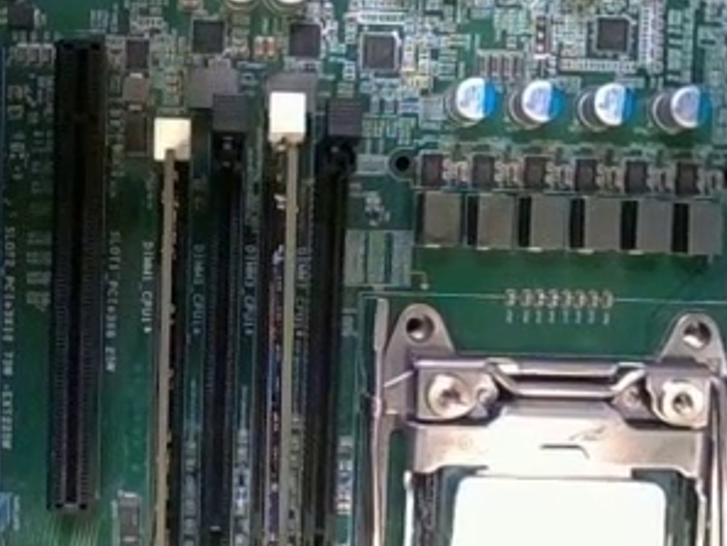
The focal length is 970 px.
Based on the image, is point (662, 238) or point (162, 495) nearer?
point (162, 495)

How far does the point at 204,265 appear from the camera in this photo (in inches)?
7.25

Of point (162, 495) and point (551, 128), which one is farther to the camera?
point (551, 128)

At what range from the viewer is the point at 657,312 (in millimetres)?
204

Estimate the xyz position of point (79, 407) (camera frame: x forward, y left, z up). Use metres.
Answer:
(0.182, 0.055, -0.026)

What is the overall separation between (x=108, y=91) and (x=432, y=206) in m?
0.066

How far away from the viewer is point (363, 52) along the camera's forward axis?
190mm

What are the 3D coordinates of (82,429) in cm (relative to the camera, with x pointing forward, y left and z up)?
(18.2, 5.5, -3.1)

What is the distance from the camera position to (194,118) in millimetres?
178

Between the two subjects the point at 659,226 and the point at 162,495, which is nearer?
the point at 162,495

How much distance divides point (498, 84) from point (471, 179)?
19 mm

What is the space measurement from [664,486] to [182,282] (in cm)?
10.4

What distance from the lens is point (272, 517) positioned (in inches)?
7.47

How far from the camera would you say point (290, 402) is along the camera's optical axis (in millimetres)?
187

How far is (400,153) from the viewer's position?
0.193 meters

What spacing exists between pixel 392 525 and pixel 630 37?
10.7 cm

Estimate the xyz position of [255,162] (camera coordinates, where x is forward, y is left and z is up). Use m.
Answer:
(0.184, 0.021, 0.021)

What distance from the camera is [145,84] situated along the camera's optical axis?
0.603 feet

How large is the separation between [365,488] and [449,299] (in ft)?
0.134

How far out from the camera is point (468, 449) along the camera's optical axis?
0.634ft

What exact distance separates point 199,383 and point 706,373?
101 mm
